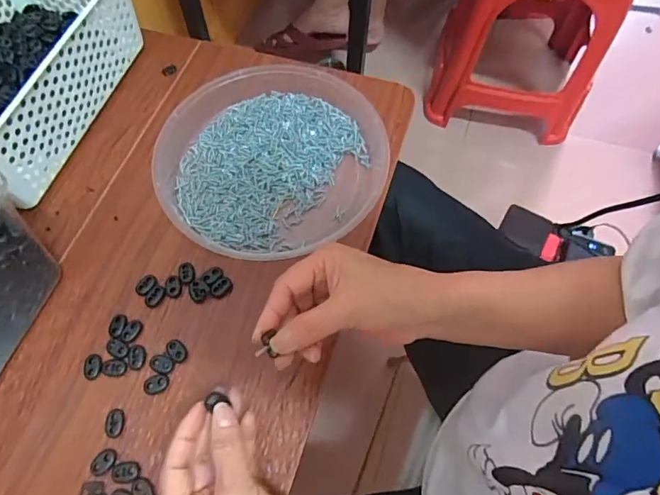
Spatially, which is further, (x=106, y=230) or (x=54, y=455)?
(x=106, y=230)

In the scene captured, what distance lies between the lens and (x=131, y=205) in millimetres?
478

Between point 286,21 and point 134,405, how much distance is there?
120.5cm

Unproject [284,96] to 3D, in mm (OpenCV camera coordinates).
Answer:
(-54, -175, 529)

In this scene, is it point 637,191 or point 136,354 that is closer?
point 136,354

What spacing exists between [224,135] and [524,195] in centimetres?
96.1

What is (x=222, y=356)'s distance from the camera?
418 mm

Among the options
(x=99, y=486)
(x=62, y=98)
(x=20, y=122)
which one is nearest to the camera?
(x=99, y=486)

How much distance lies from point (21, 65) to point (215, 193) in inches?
11.82

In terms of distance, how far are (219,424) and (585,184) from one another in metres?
1.177

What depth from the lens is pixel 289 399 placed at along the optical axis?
403 millimetres

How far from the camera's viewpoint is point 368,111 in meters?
0.501

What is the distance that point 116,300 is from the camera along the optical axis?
0.438 m

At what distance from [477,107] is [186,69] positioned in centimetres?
81.2

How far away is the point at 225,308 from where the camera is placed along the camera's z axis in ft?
1.420

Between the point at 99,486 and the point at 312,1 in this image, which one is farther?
the point at 312,1

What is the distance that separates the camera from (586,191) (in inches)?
47.76

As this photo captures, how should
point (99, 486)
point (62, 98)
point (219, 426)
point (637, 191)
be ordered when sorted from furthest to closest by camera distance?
point (637, 191) > point (62, 98) > point (99, 486) > point (219, 426)

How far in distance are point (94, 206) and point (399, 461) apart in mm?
654

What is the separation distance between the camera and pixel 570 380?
304 millimetres

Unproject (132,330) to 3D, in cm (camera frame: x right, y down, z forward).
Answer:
(-18.2, 7.7, 41.5)

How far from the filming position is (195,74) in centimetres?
55.2

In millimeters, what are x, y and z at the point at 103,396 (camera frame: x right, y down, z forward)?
(-200, 131, 397)
